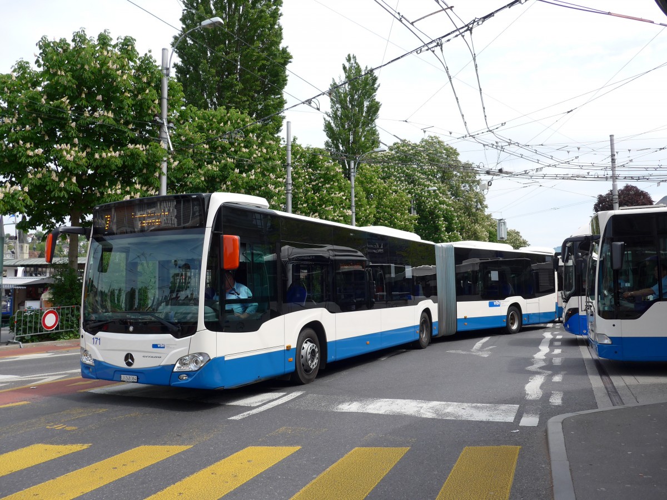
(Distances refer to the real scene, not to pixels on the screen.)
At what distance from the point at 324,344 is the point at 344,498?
615cm

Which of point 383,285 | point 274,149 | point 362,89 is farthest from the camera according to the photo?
point 362,89

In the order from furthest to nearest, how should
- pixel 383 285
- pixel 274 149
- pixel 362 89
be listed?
1. pixel 362 89
2. pixel 274 149
3. pixel 383 285

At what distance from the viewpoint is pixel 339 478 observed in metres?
5.30

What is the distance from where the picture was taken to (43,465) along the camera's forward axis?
18.7 feet

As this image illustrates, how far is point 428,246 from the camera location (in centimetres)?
1742

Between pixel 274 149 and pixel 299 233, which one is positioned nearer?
pixel 299 233

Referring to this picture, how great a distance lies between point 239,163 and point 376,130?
22.0m

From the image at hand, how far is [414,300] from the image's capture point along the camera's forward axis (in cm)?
1567

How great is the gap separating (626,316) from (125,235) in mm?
8257

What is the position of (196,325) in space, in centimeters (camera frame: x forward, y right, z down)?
(805, -174, 96)

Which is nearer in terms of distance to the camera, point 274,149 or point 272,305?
point 272,305

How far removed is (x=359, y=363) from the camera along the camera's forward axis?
13.4m

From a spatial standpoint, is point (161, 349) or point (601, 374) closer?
point (161, 349)

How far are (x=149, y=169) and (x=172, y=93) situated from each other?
3.08m

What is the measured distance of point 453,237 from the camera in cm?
5378

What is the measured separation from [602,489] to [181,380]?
17.1 ft

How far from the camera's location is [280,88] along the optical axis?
119 ft

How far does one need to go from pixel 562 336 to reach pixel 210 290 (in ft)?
47.6

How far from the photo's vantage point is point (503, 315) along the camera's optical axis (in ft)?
67.6

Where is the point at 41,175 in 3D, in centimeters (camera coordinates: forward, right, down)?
(1872, -861, -221)

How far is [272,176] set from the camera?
25.9 m

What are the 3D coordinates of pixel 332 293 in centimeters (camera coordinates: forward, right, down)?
(1131, -1, 77)
